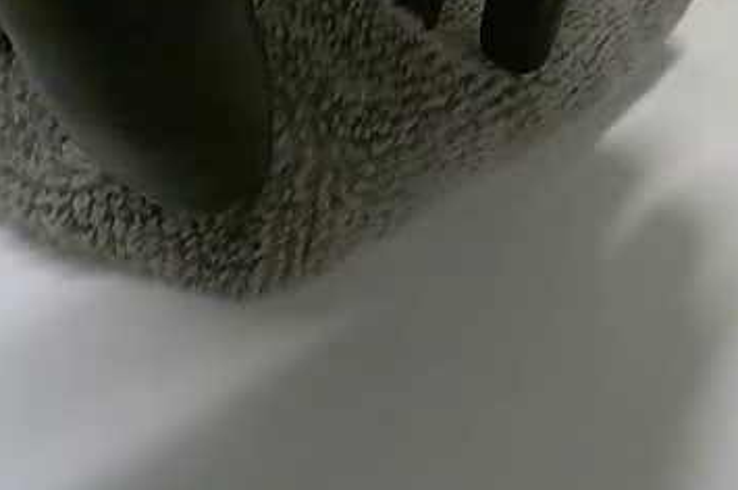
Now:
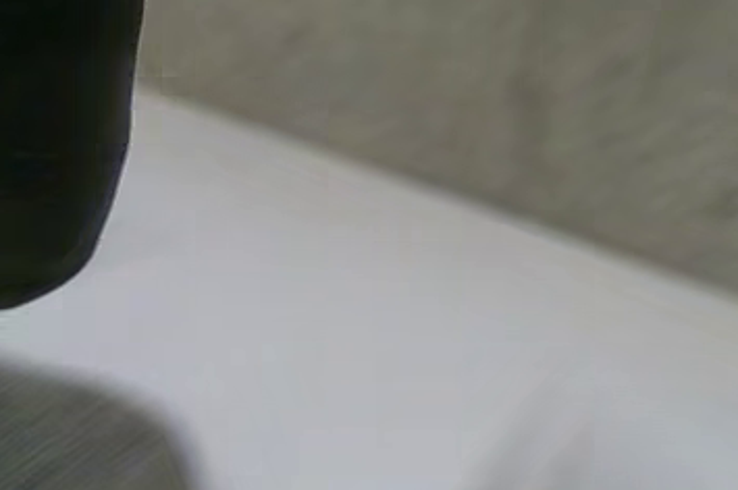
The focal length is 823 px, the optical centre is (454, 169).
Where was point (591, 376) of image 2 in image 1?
out of view
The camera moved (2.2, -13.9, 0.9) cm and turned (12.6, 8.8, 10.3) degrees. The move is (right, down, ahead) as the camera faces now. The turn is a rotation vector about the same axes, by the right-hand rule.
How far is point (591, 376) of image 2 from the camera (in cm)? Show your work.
Same point in image 1: out of view, so can't triangulate
Depth: about 50.4 cm
